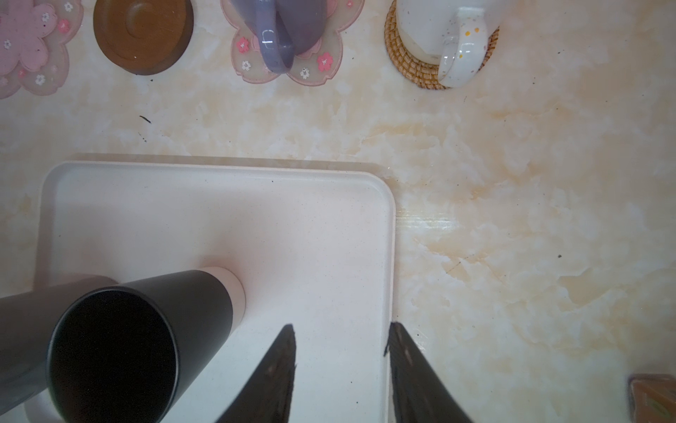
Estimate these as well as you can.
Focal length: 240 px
If the camera photo were rotated 180 degrees, which side of the handle at <465, 46> would the black cup at <104, 353> appear on: left or right? Right.
From the viewpoint of someone looking out from the camera, is the speckled white mug at <447, 30> on their left or right? Right.
If a detector's box for the black cup at <104, 353> landed squarely on the speckled white mug at <447, 30>, is the box displaced to the right or left of where it belongs? Right.
To reach the handle at <465, 46> from the image centre, should the gripper move towards or away from the image's left edge? Away from.
